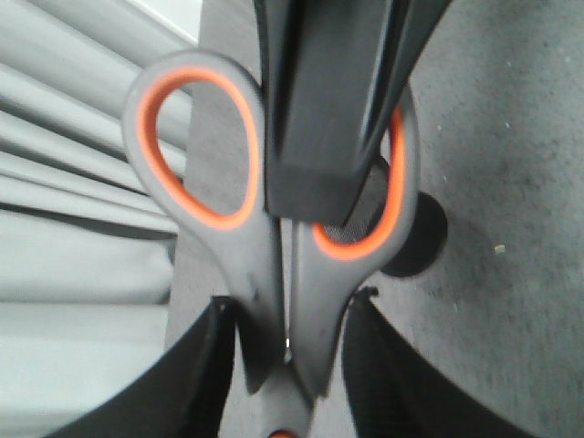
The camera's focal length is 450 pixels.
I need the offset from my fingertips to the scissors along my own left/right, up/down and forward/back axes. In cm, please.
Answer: Estimate: 0.1 cm to the left, 1.0 cm down and 0.2 cm back.
